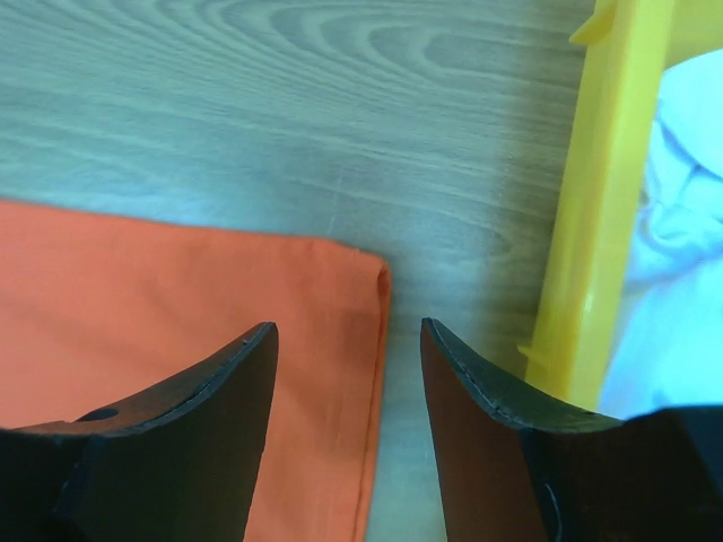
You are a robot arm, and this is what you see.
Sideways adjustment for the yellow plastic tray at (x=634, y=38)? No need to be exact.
right 0.08 meters
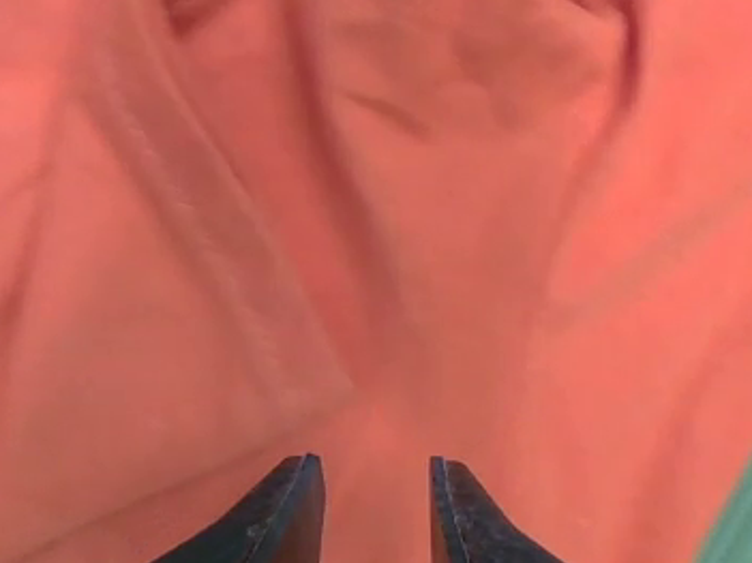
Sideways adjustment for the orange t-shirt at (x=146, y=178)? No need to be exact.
left 0.04 meters
